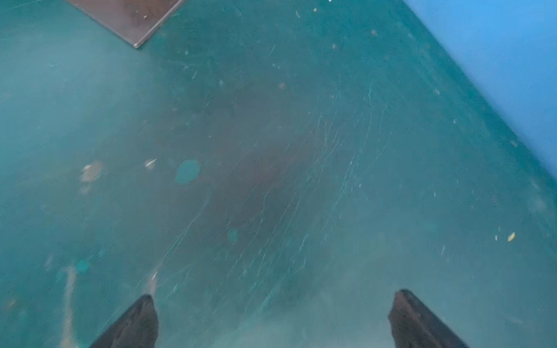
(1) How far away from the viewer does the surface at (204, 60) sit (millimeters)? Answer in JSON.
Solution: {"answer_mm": 237}
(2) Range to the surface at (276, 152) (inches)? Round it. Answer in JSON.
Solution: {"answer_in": 9}
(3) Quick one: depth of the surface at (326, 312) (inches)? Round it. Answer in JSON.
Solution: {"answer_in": 8}
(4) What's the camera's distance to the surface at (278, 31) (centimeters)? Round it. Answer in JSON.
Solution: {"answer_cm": 25}
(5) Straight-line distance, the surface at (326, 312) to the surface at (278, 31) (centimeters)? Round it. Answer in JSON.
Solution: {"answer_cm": 22}
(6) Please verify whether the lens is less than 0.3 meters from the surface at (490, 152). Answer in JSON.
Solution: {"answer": true}
